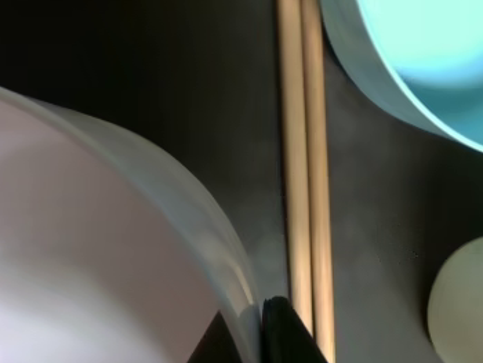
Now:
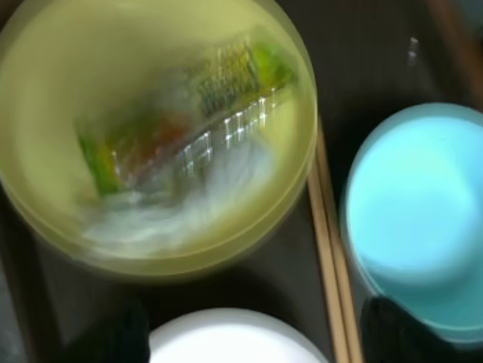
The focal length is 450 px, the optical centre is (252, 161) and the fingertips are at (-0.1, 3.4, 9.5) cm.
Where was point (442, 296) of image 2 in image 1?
[466, 104]
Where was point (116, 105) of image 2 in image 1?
out of view
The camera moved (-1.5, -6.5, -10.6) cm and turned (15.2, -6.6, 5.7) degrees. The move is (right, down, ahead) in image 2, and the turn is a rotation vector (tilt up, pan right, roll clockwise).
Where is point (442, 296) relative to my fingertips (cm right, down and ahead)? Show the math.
Same point in image 1: (466, 104)
Lens distortion: small
Corrected for the turn = (466, 104) rotated by (-15.2, 6.6, -5.7) degrees = (531, 199)
Shift in y = 199 − 296 = -97 px
Pixels from centre = 199 − 161 = 38 px
Depth = (focal length × move down − pixels from centre × move ahead) ÷ shift = (450 × (-6.5) − 38 × (-10.6)) ÷ (-97) = (-2925 − (-402.8)) ÷ (-97) = -2522.2 ÷ (-97) = 26.0 cm
Right of the camera = (x − centre x) × depth ÷ focal length = (442 − 252) × 26.0 ÷ 450 = 11.0 cm
Down from the camera = (y − centre y) × depth ÷ focal length = (296 − 161) × 26.0 ÷ 450 = 7.8 cm
From the fingertips = (right, down, depth) − fingertips = (11.0, 7.8, 26.0) − (-0.1, 3.4, 9.5) = (11.1, 4.4, 16.5) cm
Would closing now pinch that exact spot? no
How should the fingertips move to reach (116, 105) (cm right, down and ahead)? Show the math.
Same point in image 1: out of view, so can't triangulate
Depth by eye ≈ 26.2 cm
Right of the camera = (x − centre x) × depth ÷ focal length = (116 − 252) × 26.2 ÷ 450 = -7.9 cm
Down from the camera = (y − centre y) × depth ÷ focal length = (105 − 161) × 26.2 ÷ 450 = -3.3 cm
From the fingertips = (right, down, depth) − fingertips = (-7.9, -3.3, 26.2) − (-0.1, 3.4, 9.5) = (-7.8, -6.7, 16.7) cm
Would closing now pinch that exact spot? no
